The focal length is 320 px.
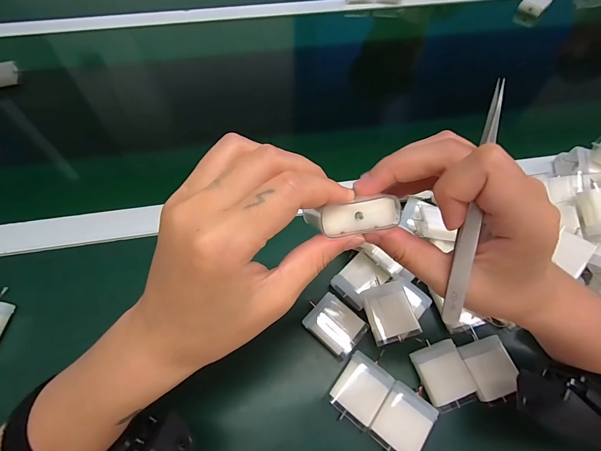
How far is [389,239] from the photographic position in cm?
17.0

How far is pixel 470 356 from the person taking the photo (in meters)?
0.295

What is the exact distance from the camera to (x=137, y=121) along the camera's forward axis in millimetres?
1773

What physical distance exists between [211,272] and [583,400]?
10.28 inches

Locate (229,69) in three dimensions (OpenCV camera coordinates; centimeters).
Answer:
(-42.6, -93.3, 188.7)

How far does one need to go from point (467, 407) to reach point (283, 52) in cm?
204.0

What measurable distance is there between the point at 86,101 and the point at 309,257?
6.202 ft

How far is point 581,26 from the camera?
1319mm

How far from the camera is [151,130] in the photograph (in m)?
1.847

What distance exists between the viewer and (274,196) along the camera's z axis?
12.9 centimetres

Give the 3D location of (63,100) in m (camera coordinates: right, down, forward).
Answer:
(-1.131, -0.594, 1.510)

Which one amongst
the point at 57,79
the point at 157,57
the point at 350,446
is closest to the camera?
the point at 350,446

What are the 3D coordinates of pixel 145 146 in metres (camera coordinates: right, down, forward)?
(-0.922, -0.467, 1.878)

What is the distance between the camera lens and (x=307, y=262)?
0.159 m

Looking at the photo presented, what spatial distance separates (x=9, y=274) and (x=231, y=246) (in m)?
0.357

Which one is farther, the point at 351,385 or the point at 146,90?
the point at 146,90

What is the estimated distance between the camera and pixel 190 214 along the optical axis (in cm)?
13.2

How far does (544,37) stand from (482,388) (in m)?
1.854

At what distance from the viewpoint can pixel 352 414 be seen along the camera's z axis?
0.271 metres

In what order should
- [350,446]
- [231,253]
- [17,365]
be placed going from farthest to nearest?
[17,365]
[350,446]
[231,253]

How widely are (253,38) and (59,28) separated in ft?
4.617

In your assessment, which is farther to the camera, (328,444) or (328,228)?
(328,444)
